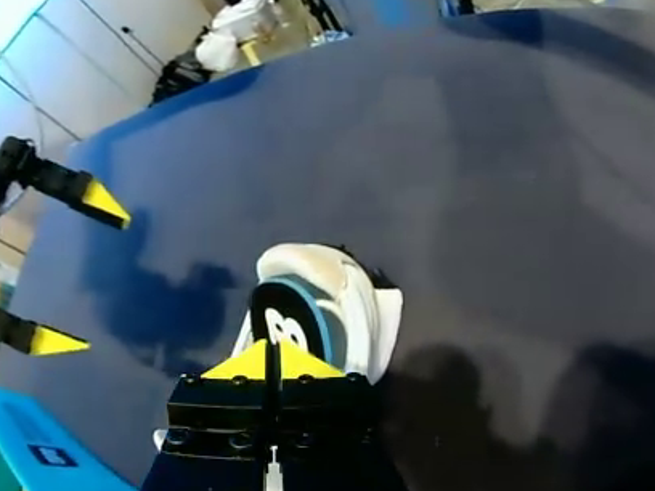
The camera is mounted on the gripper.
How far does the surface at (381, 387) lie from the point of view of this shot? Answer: About 25.2 cm
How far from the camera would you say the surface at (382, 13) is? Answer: About 64.2 cm
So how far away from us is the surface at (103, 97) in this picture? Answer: About 172.8 cm
